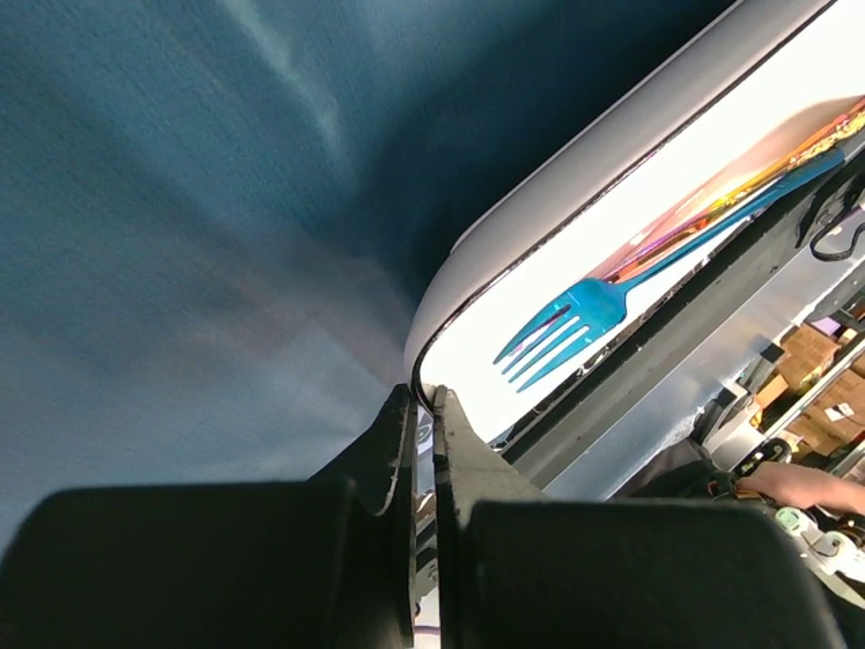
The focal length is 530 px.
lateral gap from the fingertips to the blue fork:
Right by 6.0 centimetres
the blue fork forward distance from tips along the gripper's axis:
5.2 centimetres
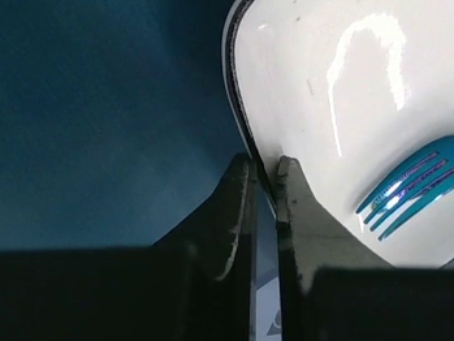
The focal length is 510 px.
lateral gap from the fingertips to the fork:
Right by 7.1 centimetres
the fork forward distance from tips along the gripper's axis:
3.1 centimetres
